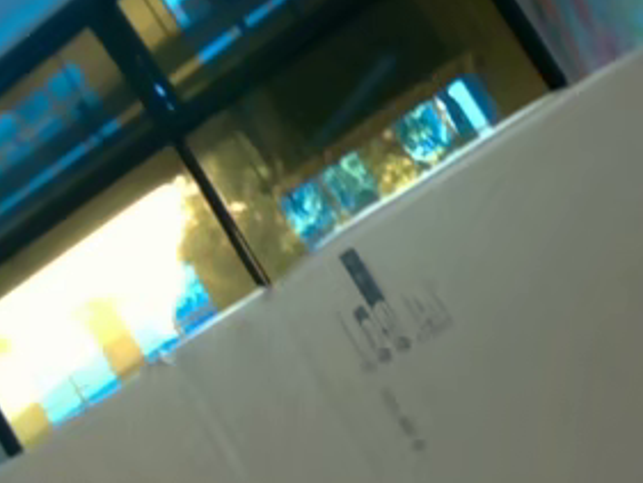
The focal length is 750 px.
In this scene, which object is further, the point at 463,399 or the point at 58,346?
the point at 58,346

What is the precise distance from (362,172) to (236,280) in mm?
641

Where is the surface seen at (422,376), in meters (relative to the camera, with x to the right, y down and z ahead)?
(0.108, 0.145, 0.790)

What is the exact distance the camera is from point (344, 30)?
2.836m

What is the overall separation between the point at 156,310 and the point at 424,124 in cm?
127.1

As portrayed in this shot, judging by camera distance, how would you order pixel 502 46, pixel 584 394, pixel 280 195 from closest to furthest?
pixel 584 394 → pixel 502 46 → pixel 280 195

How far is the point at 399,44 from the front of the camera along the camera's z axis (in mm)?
2784

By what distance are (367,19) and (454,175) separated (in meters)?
2.161

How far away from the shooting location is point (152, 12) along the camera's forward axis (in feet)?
9.825

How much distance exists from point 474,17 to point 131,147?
1407 mm

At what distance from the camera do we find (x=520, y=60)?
2681 mm

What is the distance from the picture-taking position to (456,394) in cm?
78.1

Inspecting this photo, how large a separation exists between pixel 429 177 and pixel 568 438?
30.7cm

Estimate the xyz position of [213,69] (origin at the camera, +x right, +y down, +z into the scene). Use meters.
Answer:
(-0.420, -0.664, 2.949)

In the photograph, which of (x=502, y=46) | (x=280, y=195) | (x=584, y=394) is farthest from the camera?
(x=280, y=195)

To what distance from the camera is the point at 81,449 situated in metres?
0.882

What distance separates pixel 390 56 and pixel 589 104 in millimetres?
2109

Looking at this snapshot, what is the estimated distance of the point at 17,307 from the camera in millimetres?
3095

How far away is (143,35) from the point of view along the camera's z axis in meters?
3.010

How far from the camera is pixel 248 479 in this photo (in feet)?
2.729

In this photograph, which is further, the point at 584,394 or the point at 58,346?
the point at 58,346

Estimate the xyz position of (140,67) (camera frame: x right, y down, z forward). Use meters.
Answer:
(-0.721, -0.688, 3.009)

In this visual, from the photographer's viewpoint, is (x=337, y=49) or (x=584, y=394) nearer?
(x=584, y=394)
